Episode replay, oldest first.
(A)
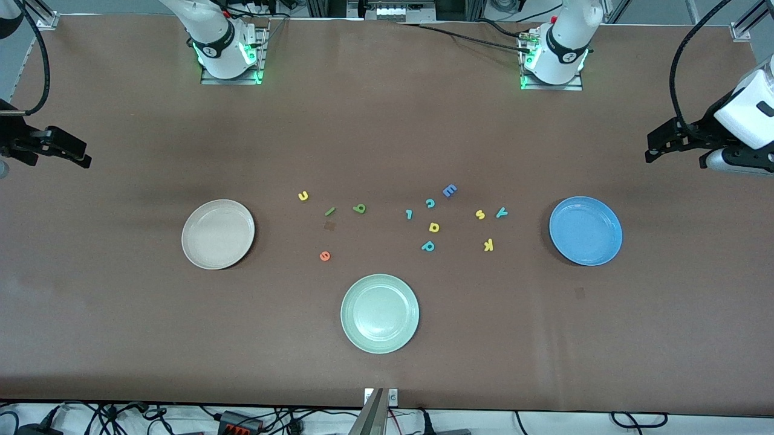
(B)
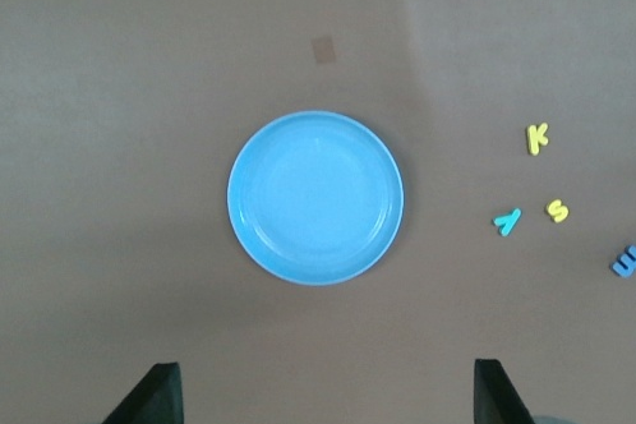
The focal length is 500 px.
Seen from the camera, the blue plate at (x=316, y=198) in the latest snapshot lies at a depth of 57.8 cm.
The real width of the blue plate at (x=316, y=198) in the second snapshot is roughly 20.0 cm.
